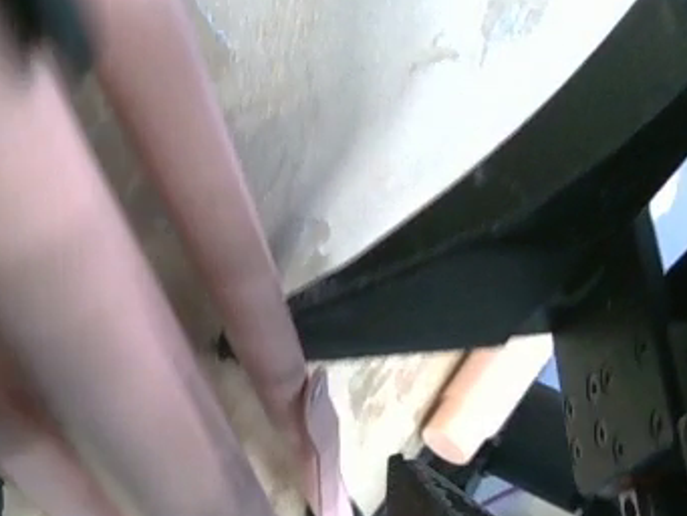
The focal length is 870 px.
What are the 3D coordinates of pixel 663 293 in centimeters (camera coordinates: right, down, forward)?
(5.8, 0.7, 16.6)

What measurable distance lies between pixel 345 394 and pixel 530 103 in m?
0.144

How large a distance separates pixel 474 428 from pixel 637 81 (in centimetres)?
29.4

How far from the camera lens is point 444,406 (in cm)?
41.9

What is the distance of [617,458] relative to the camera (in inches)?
6.91

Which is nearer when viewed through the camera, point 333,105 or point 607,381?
point 607,381

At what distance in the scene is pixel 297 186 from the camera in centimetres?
20.9

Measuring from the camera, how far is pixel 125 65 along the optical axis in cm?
11.5

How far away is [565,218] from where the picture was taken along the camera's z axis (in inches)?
6.30

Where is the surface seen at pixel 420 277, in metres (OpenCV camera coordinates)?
(0.014, 0.004, 0.172)

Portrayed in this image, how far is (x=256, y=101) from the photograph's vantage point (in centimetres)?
18.0

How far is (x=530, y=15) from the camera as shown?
320mm

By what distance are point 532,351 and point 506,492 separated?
4.21 inches

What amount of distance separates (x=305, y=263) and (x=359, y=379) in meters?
0.091

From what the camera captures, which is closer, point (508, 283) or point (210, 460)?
point (210, 460)

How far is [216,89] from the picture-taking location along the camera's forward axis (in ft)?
0.542

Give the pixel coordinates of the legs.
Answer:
(176,422)

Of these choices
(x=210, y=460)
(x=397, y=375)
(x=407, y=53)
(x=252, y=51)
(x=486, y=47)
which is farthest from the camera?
(x=397, y=375)
